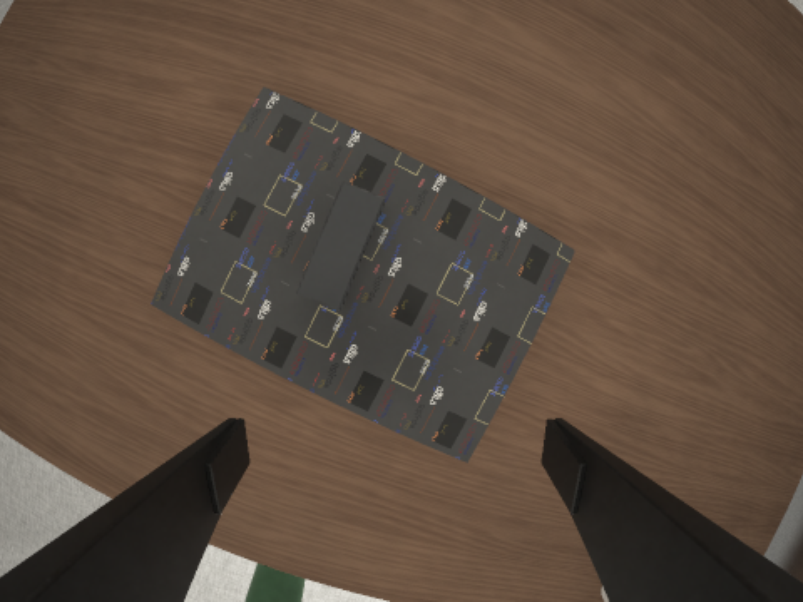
Before grasping, in my camera's picture, do I need to go up or down to point straight at the book at (409, 295)?
Answer:
Up
From the wrist cam's point of view, where is the surface at (442, 61) relative to the gripper's aim, horizontally and vertically? Measure in centimeters.
Answer:
Right by 2.9 cm and up by 17.5 cm
fingertips to the surface at (214, 540), full move in tool frame pls
Measure in centimeters.
Answer:
Left by 11.9 cm, down by 12.3 cm and forward by 8.5 cm
How far does the hand have to reach forward to get level with the book at (409, 295)? Measure in centimeters.
Answer:
About 10.4 cm
Give me the range from the camera to the surface at (442, 61). Measure in centimeters.
Answer:
About 25.0 cm
